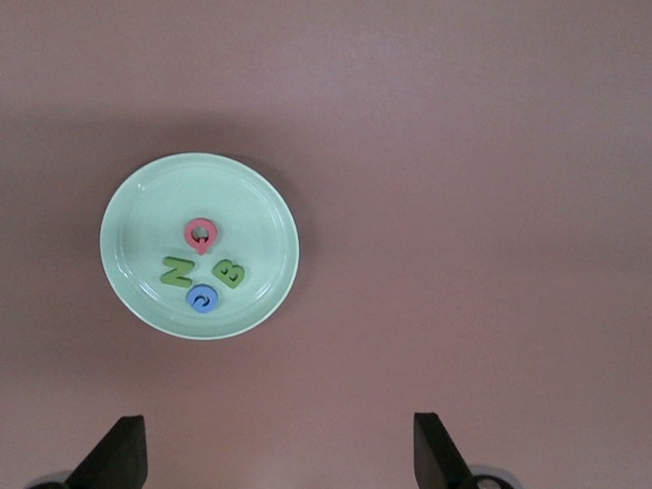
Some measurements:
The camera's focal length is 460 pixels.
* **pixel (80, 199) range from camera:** 448 mm
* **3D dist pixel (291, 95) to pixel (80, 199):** 236 mm
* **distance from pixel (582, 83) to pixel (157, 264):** 476 mm
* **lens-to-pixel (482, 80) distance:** 459 mm
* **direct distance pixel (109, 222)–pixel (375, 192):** 270 mm
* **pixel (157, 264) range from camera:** 473 mm
